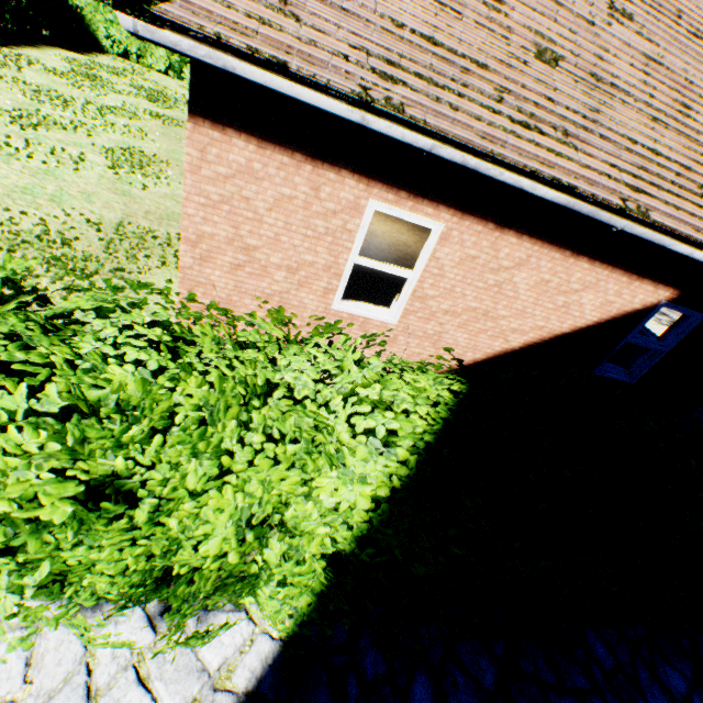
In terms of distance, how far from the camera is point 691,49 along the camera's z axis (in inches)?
225

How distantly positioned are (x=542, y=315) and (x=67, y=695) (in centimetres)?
648

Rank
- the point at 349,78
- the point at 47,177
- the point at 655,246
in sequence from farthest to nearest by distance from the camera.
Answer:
the point at 47,177 → the point at 655,246 → the point at 349,78

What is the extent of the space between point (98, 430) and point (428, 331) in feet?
15.7

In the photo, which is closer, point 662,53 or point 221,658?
point 221,658

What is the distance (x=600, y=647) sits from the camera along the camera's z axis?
3.59m

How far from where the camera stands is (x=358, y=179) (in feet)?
13.5

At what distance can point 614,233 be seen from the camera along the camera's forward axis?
4812 mm

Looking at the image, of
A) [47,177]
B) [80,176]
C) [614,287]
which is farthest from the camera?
[80,176]

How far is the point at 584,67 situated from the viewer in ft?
15.4

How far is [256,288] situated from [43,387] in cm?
285

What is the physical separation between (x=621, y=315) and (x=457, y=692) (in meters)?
5.64

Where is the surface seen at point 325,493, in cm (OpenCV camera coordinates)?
(-12, 64, 157)

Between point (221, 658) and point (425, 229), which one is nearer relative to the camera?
point (221, 658)

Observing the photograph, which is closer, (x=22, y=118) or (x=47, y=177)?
(x=47, y=177)

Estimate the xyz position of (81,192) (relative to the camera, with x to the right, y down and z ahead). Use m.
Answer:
(-5.70, -3.36, 7.43)

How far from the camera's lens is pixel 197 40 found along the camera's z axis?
313 centimetres

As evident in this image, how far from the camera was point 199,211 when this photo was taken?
4.18m

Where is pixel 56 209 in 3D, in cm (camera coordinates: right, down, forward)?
(-554, -267, 661)

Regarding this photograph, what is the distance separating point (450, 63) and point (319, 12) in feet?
4.92

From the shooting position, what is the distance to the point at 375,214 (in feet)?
46.3

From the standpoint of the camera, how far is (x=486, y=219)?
4539 millimetres

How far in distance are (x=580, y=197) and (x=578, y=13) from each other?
295 cm
